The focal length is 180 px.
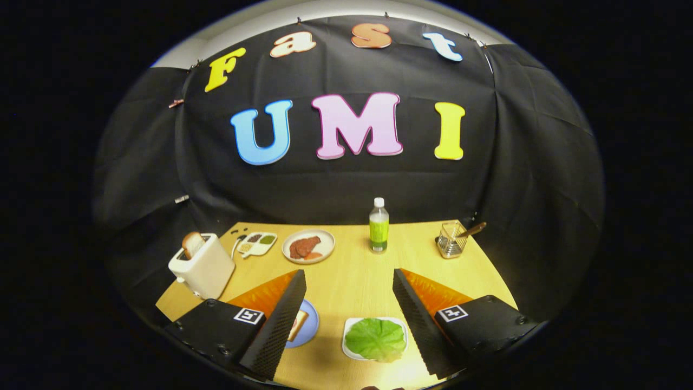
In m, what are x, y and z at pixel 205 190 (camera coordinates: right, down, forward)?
(-0.883, -0.079, 0.809)

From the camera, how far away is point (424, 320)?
0.218 ft

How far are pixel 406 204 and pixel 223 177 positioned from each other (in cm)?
95.4

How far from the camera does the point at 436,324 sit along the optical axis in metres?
0.06

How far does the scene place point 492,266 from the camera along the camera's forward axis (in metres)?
0.41

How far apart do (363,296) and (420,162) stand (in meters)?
0.62

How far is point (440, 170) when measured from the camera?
71.3cm

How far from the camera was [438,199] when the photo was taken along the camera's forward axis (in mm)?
775

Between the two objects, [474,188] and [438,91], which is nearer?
[438,91]

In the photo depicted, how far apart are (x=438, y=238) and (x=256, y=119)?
3.159ft

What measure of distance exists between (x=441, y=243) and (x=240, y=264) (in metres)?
0.72

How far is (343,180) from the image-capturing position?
0.75 metres

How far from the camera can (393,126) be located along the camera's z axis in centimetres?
63.5

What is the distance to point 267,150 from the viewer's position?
27.52 inches

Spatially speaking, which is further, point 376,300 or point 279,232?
point 279,232

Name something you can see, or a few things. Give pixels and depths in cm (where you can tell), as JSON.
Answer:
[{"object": "bread slice", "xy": [298, 324], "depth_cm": 29.4}, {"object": "white tray", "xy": [350, 324], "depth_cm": 31.6}, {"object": "white toaster", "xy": [201, 266]}, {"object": "wooden utensil", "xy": [474, 229], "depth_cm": 44.4}, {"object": "green lettuce leaf", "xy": [376, 338]}, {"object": "white cap", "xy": [379, 203], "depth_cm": 50.8}]

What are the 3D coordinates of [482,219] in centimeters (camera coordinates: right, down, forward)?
(76.8, 11.7, 83.1)
